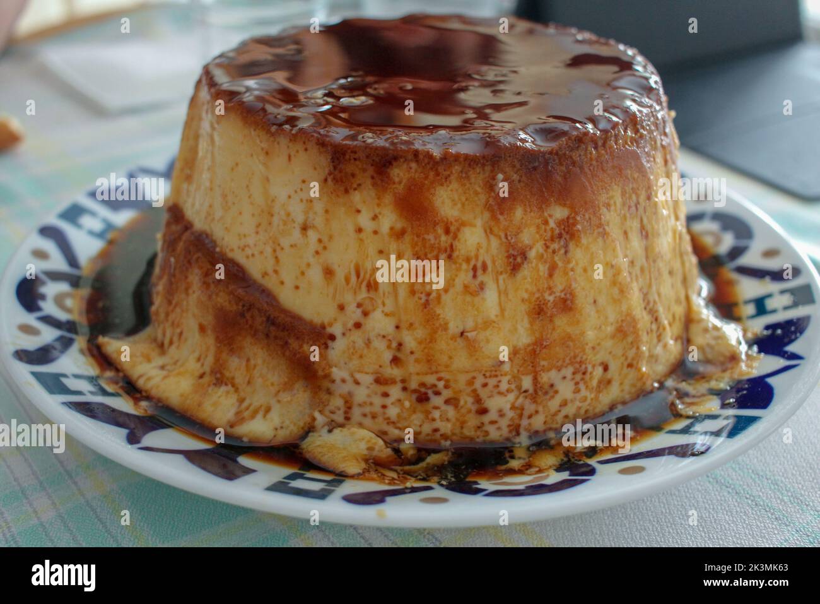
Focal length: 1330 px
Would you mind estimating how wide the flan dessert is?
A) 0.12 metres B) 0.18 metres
B)
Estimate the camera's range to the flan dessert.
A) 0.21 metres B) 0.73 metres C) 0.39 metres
C)
